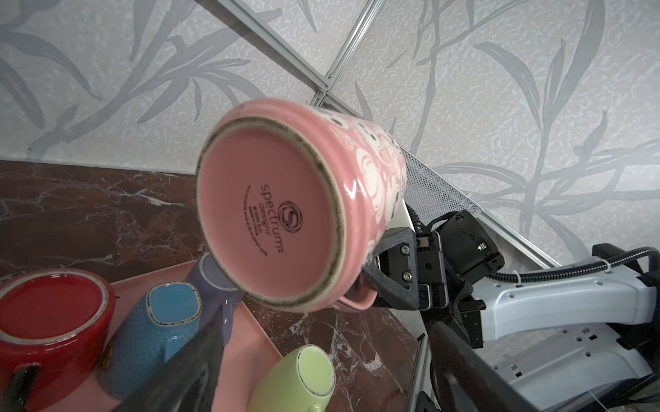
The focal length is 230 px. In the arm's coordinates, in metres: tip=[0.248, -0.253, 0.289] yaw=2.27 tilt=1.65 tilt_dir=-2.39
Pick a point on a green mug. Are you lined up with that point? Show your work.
Green mug: pixel (296, 388)
Going straight down, the gripper lands: below the picture
Offset right in the picture ~ 0.078 m
Offset up in the picture ~ 0.104 m
Picture right, in the arm's axes = (cos(yaw), sin(yaw)) = (cos(2.27), sin(2.27)) = (-0.644, 0.765)
Picture up, in the arm's axes = (-sin(yaw), cos(yaw)) = (-0.765, -0.644)
Move = offset right * picture right + offset up * picture up = 0.078 * (-0.644, 0.765) + 0.104 * (-0.765, -0.644) = (-0.130, -0.007) m
New position = tip + move = (0.248, -0.253) + (-0.130, -0.007) = (0.118, -0.260) m
Length of the move = sqrt((-0.130)**2 + (-0.007)**2) = 0.130 m
Lined up (within 0.02 m)? 0.130 >= 0.02, so no
